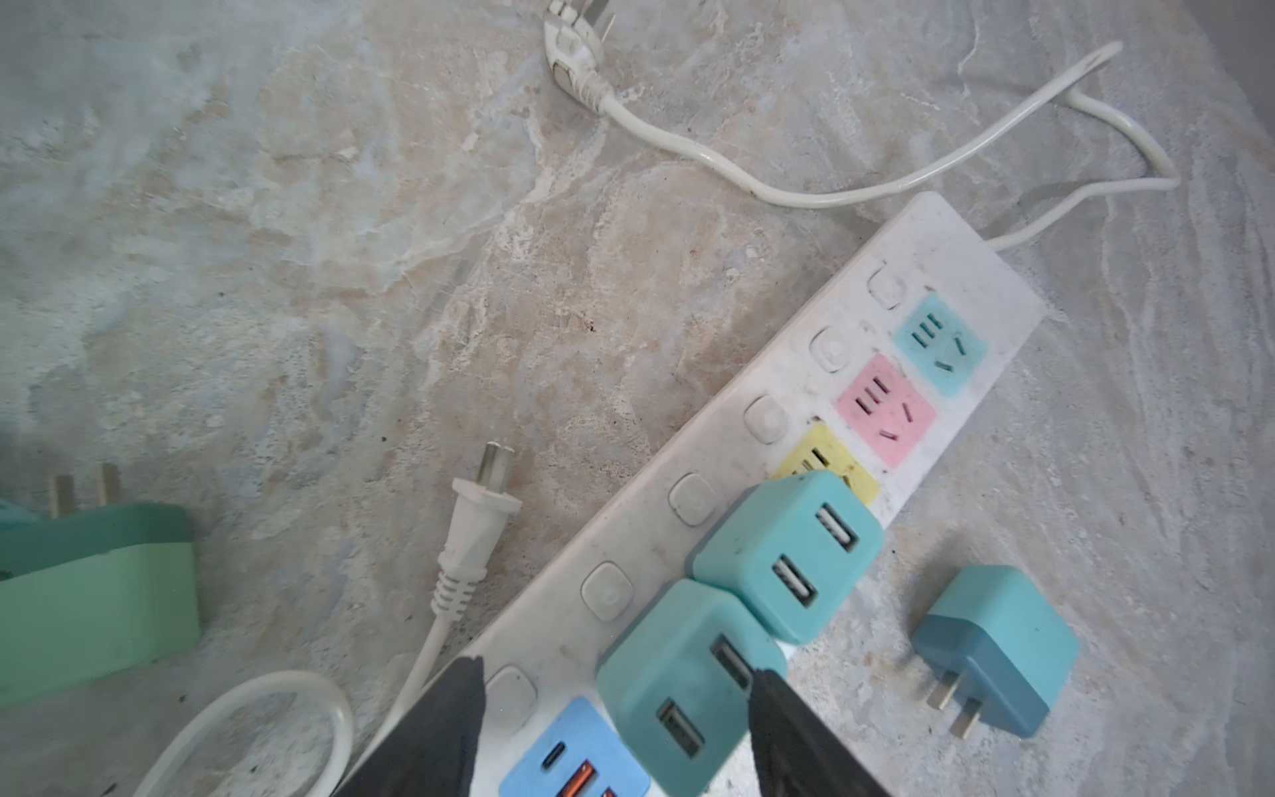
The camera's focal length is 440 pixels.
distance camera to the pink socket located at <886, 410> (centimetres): 17.6
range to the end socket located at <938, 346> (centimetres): 18.7
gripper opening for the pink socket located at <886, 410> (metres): 0.034
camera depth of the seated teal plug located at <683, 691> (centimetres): 10.1
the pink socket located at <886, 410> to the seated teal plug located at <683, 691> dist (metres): 0.132
